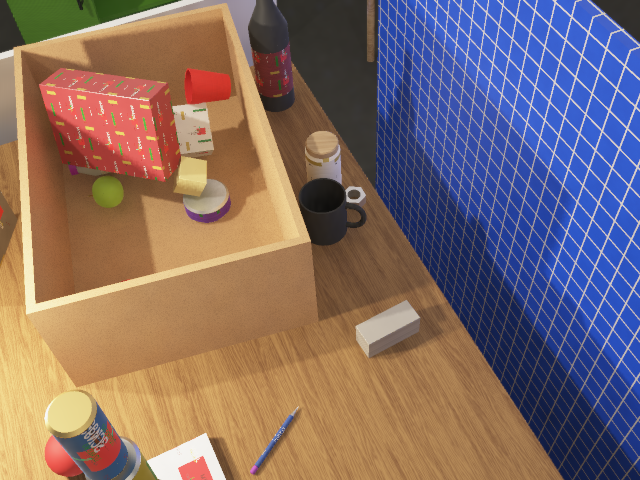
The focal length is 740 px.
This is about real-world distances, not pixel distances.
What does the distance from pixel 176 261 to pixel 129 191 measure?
0.202 meters

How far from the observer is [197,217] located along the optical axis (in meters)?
1.351

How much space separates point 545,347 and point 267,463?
2.214 ft

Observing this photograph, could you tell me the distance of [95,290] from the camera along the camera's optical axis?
3.352 ft

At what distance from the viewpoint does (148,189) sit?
142.4 cm

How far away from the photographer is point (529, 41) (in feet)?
3.821

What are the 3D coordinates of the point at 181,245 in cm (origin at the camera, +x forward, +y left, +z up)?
(133.7, 24.9, -1.0)

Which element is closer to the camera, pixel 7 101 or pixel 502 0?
pixel 502 0

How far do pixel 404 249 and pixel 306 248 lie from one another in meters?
0.298

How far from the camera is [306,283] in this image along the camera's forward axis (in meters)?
1.134

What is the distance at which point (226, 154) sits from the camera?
1.471 meters

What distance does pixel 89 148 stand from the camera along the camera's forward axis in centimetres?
131.1

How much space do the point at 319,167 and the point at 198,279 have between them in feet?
1.161

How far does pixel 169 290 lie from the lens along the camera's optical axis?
1051 millimetres

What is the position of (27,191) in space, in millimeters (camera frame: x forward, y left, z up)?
(1140, 449, 75)

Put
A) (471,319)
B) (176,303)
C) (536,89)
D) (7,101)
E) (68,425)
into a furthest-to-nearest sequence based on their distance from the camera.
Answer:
(471,319)
(7,101)
(536,89)
(176,303)
(68,425)

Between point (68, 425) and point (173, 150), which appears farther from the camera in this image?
point (173, 150)
